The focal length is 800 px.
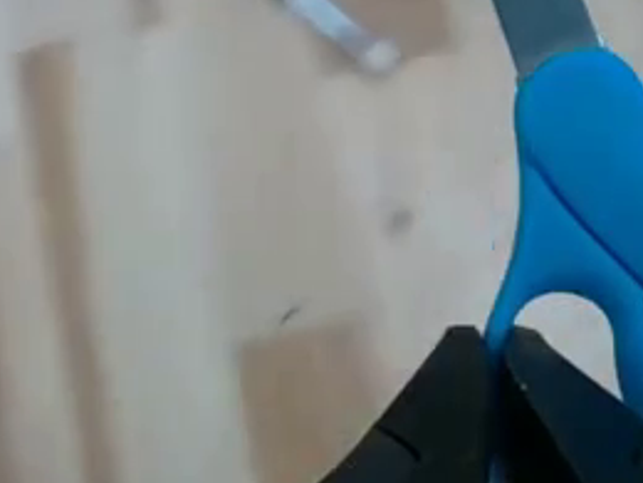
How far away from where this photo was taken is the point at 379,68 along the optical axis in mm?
249

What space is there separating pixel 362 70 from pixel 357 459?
193 millimetres

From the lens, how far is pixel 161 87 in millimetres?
247

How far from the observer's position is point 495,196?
240mm

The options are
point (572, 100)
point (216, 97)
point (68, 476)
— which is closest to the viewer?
point (572, 100)

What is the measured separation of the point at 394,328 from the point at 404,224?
0.03m

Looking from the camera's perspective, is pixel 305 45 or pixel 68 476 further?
pixel 305 45

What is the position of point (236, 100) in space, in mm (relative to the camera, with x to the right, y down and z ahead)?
(-25, -43, 246)

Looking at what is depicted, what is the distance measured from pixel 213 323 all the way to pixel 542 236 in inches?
5.73

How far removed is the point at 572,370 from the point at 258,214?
6.24 inches

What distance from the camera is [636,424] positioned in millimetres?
74

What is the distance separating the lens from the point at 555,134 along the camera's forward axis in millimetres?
97

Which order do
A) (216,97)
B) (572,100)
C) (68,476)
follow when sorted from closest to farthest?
(572,100), (68,476), (216,97)

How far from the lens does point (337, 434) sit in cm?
22.5

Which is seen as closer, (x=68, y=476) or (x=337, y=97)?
(x=68, y=476)

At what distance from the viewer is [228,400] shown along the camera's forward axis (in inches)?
8.92

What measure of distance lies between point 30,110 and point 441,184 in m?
0.12

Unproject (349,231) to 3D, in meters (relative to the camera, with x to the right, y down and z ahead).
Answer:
(0.009, -0.003, 0.238)

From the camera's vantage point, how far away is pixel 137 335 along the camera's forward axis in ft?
0.76

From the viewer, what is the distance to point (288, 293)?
9.19 inches

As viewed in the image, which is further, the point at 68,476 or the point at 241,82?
the point at 241,82

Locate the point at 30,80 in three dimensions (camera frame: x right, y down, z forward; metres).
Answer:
(-0.085, -0.048, 0.247)

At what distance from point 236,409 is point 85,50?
0.12 m
